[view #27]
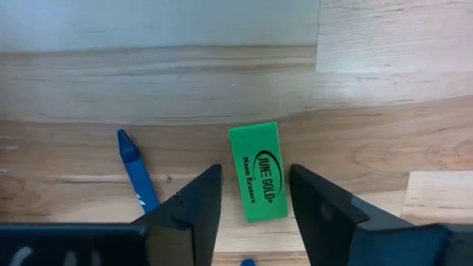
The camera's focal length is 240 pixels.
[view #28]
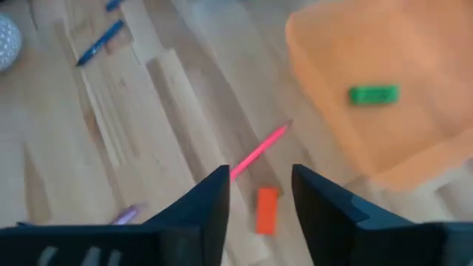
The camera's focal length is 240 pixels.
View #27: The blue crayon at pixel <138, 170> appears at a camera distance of 10.4 centimetres.
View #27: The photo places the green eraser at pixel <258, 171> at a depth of 10.1 centimetres.
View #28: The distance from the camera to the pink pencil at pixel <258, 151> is 27.4 centimetres.
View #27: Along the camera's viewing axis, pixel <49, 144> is 10.5 centimetres out.
